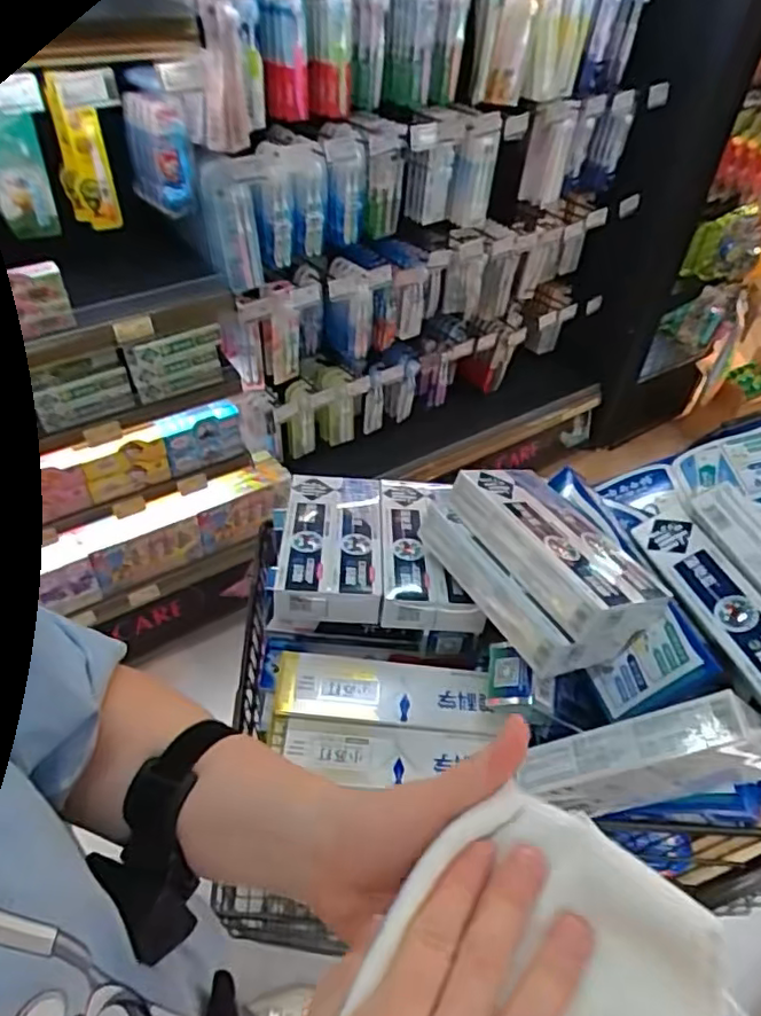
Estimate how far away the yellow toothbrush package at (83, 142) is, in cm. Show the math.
Edge pixels: (60, 72), (100, 232)
Real span ≈ 28.9 cm
Span in the image = √((100 − 60)² + (232 − 72)²) = 165 px
Focal length ≈ 660 px
Distance from the camera = focal length × real span ÷ span in the image = 660 × 28.9 ÷ 165 = 115.6 cm
